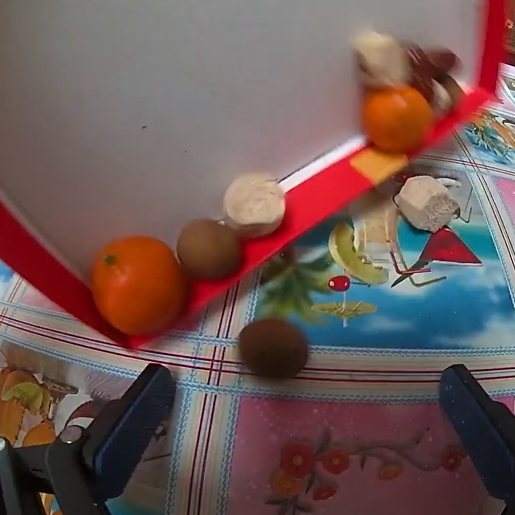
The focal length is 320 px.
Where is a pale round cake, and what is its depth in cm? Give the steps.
Location: (255, 206)
Endpoints: (223, 205), (285, 205)
Size in the image = 285 − 223 = 62 px
Actual size ≈ 2.4 cm
Distance = focal length × actual size ÷ size in the image = 320 × 2.4 ÷ 62 = 12.4 cm
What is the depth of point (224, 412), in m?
0.105
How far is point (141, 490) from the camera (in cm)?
8.4
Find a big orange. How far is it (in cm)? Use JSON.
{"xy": [137, 283], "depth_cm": 9.5}
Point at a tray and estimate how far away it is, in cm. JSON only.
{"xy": [193, 138], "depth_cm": 9.8}
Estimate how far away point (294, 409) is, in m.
0.106
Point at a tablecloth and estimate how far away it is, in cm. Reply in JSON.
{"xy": [360, 480], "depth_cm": 9.0}
